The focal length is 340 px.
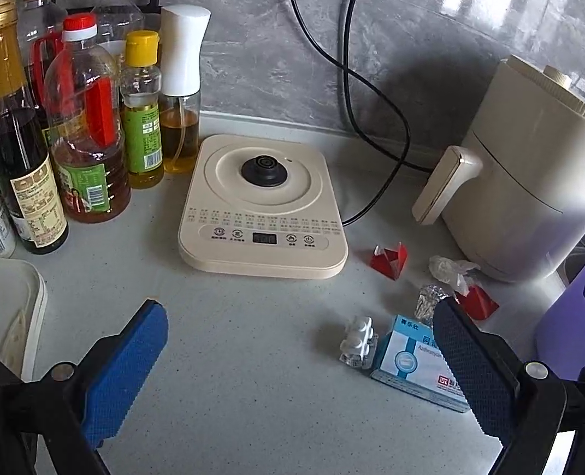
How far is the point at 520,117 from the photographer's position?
0.293 meters

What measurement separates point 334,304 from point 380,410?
11.4 centimetres

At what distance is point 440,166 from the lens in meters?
0.367

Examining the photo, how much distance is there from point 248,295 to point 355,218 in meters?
0.166

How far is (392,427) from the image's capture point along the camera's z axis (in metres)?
0.244

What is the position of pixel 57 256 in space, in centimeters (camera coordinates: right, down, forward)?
(-24.2, 2.5, 28.6)

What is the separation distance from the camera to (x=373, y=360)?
284mm

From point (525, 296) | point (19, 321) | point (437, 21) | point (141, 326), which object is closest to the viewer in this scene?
point (141, 326)

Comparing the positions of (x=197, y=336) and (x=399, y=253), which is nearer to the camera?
(x=197, y=336)

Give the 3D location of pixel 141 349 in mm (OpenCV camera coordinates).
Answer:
(-46, 35, 92)

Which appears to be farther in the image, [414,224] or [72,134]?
[414,224]

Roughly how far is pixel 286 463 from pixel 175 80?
1.261 ft

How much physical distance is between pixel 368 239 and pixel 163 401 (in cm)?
28.9

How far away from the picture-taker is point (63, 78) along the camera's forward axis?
21.9cm

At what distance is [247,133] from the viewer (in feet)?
1.489

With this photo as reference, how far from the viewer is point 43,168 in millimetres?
236

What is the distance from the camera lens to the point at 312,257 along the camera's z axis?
1.065 ft

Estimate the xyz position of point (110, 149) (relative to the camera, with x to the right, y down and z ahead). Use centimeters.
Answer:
(-18.0, -8.3, 28.8)

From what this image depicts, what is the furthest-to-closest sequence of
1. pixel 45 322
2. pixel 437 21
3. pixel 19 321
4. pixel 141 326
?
pixel 437 21
pixel 45 322
pixel 19 321
pixel 141 326

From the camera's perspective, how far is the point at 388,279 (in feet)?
1.186

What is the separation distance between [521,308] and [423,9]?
41.7 centimetres

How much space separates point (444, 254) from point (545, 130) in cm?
20.4

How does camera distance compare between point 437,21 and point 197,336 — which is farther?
point 437,21
